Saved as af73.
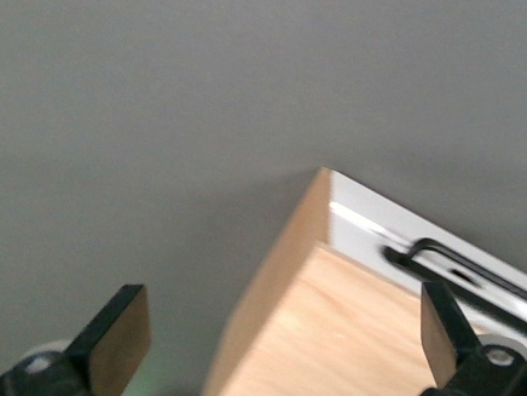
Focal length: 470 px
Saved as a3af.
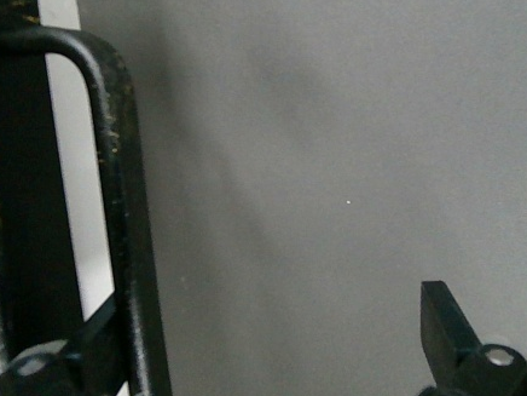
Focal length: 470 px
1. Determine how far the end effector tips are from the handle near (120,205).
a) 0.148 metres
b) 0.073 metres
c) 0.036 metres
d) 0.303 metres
b
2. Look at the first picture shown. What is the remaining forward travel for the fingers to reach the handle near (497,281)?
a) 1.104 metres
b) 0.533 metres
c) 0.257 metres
c
